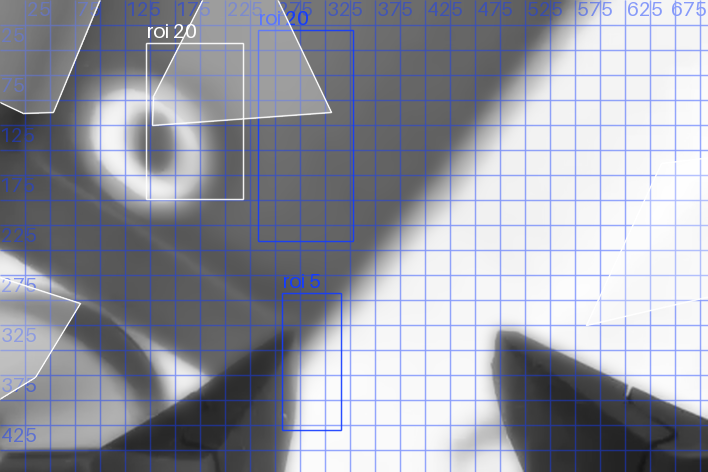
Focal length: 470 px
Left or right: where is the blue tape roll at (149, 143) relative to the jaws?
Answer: Left, as far as I can tell.
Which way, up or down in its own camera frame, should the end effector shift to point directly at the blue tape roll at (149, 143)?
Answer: Shift up.
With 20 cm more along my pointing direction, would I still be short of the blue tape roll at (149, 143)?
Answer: No.
